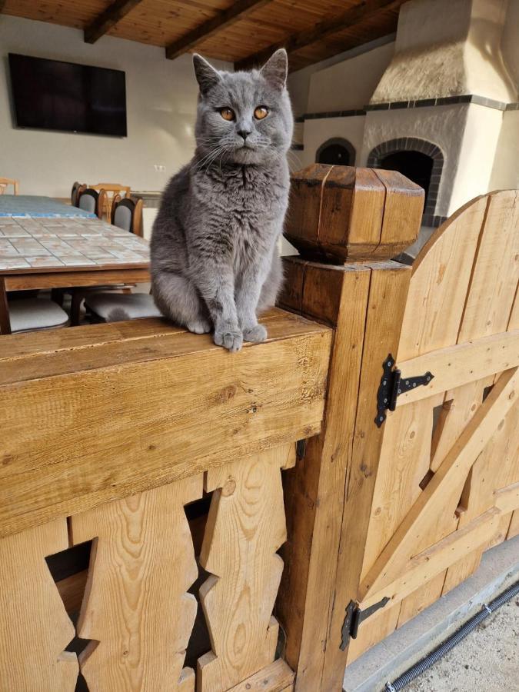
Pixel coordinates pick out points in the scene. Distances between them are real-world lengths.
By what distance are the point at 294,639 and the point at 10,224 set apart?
263 centimetres

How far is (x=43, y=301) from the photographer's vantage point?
7.29 ft

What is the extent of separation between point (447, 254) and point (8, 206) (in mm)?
3340

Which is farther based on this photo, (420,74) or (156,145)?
(156,145)

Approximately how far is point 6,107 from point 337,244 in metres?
6.06

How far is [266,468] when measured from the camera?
2.37 ft

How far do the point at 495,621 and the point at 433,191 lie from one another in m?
3.98

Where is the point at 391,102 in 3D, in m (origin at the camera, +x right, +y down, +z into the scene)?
(1.36, -2.49, 4.50)

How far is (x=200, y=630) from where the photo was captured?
3.05 feet

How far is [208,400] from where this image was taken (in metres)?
0.58

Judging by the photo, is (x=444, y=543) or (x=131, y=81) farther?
(x=131, y=81)

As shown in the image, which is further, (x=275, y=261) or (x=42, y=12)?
(x=42, y=12)

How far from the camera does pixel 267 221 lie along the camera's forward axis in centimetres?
70

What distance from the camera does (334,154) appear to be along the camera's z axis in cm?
565

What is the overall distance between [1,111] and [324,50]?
400 centimetres

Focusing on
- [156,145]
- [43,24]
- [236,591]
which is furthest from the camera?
[156,145]

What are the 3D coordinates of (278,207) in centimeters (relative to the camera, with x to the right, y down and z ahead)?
(3, -22, 71)

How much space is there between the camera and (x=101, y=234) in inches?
97.6

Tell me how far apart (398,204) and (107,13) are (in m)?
5.54

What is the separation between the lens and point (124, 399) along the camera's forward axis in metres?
0.51

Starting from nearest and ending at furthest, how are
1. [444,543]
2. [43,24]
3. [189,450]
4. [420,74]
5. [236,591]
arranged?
[189,450], [236,591], [444,543], [420,74], [43,24]

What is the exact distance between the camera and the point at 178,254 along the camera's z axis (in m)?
0.73

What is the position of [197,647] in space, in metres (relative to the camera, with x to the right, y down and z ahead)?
(-0.13, 0.62, 0.90)
